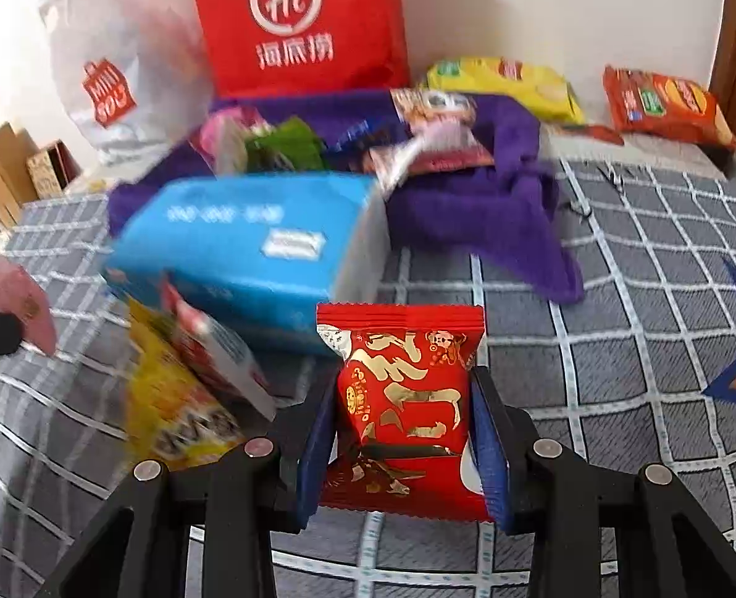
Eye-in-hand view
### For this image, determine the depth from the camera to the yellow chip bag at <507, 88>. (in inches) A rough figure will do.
13 inches, roughly.

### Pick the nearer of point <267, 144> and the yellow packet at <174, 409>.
The yellow packet at <174, 409> is closer to the camera.

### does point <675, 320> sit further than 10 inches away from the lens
no

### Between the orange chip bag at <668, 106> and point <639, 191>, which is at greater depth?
The orange chip bag at <668, 106> lies farther out.

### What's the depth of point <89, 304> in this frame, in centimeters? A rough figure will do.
It's roughly 25 centimeters from the lens.

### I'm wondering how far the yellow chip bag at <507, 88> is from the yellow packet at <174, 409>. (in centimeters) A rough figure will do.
About 41 centimeters apart.

